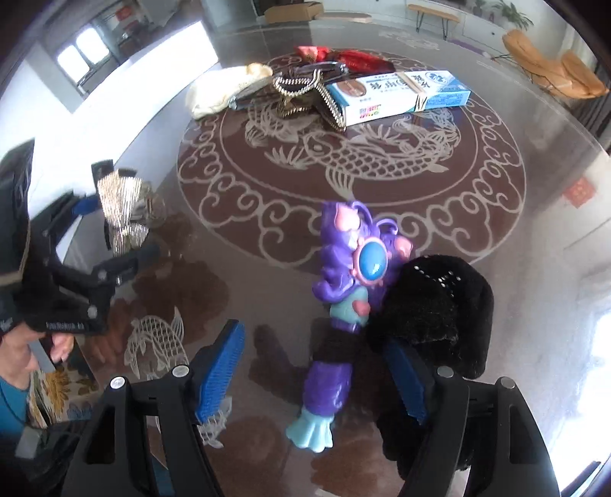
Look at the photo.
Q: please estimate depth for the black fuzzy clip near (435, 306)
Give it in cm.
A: 9.6 cm
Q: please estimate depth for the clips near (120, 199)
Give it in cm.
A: 12.1 cm
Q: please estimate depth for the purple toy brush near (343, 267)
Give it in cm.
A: 10.4 cm
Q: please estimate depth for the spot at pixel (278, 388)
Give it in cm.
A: 11.7 cm
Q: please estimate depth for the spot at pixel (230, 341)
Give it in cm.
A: 9.6 cm
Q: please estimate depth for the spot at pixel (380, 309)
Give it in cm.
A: 10.7 cm
